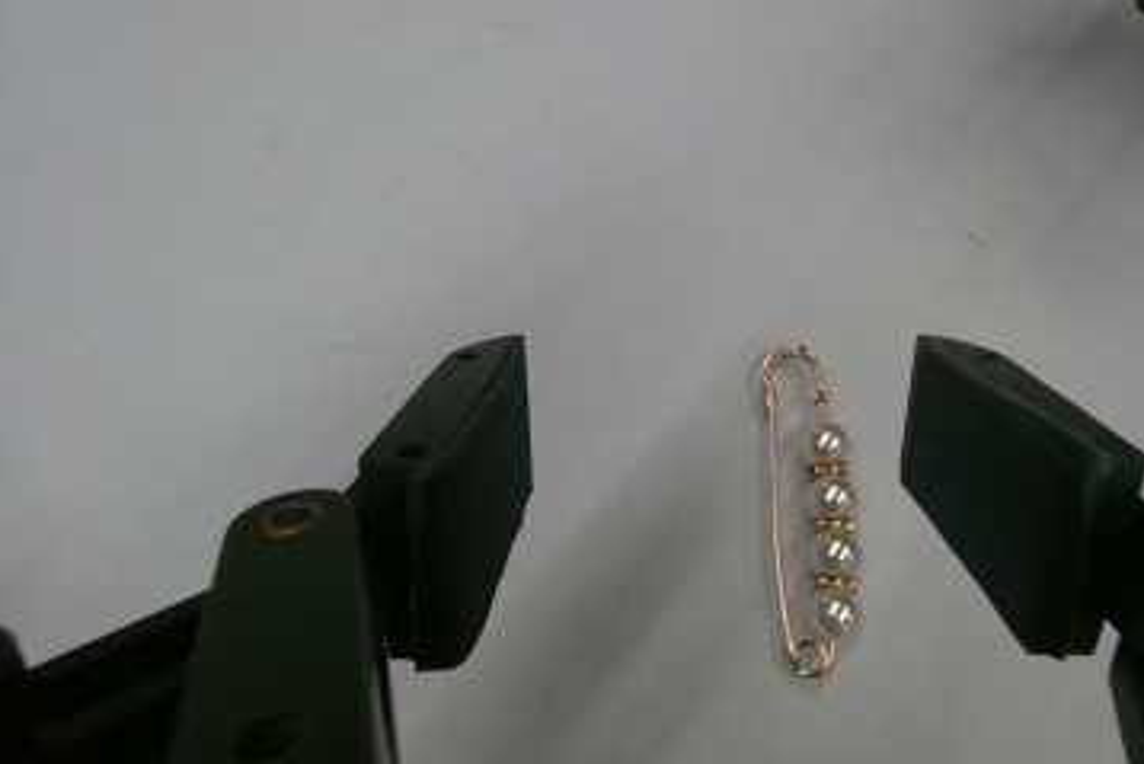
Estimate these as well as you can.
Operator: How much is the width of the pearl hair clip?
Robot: approx. 1.9 cm
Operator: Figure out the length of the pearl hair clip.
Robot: approx. 7.6 cm
